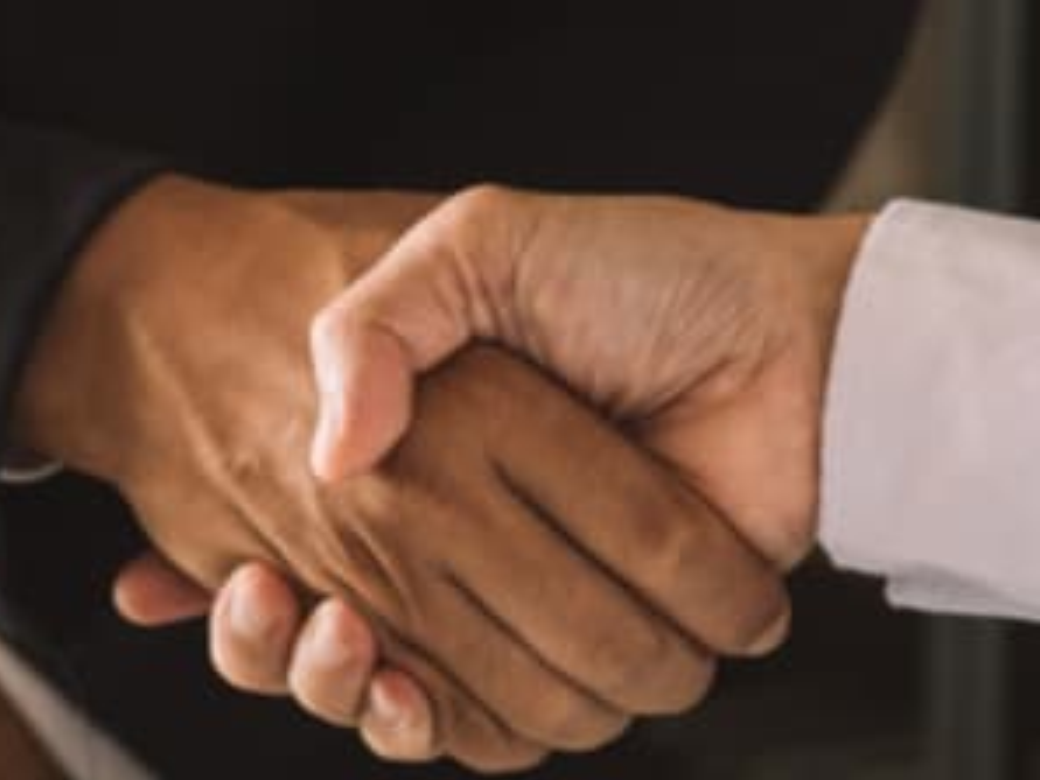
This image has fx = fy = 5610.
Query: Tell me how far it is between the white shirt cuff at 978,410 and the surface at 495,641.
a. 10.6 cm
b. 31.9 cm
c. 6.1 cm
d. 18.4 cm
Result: d
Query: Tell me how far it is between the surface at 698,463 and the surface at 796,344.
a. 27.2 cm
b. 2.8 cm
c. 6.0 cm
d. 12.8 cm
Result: c
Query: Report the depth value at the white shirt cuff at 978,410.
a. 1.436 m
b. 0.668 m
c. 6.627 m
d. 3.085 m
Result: a
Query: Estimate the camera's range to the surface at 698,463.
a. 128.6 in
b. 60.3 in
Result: b
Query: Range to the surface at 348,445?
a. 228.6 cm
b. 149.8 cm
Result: b
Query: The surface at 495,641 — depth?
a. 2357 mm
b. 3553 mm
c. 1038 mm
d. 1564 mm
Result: d
